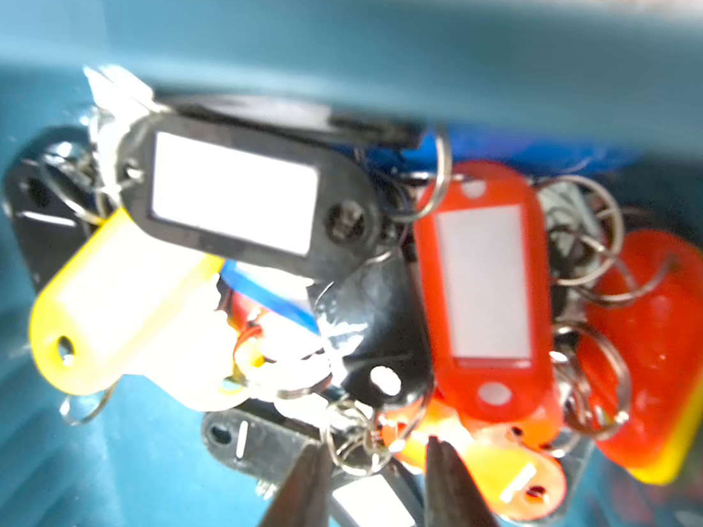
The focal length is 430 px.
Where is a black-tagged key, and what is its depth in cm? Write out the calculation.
Pixel: (241, 193)
Endpoints: (120, 163), (379, 228)
Size in the image = sqrt((379 - 120)**2 + (228 - 163)**2) = 267 px
Actual size ~ 4.8 cm
Depth = focal length * actual size / size in the image = 430 * 4.8 / 267 = 7.7 cm
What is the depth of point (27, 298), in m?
0.102
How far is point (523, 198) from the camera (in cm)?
7.0
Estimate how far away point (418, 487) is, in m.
0.109
